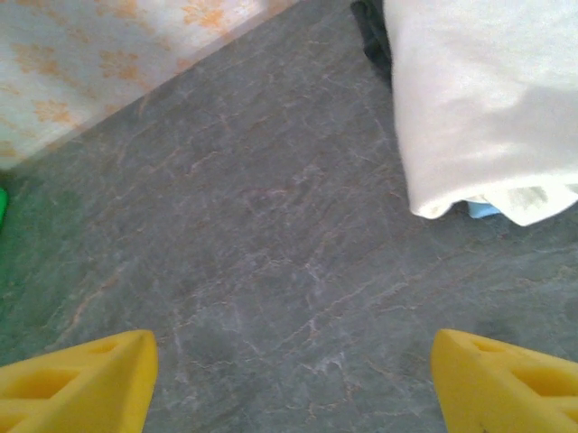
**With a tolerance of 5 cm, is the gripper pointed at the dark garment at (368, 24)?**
no

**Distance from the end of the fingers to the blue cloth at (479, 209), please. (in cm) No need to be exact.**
17

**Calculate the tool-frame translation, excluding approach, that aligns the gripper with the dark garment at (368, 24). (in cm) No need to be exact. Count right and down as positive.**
7, -9

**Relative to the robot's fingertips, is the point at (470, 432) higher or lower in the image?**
lower

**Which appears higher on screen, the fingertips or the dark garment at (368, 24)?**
the dark garment at (368, 24)

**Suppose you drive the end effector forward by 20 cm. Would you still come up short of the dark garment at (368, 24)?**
yes

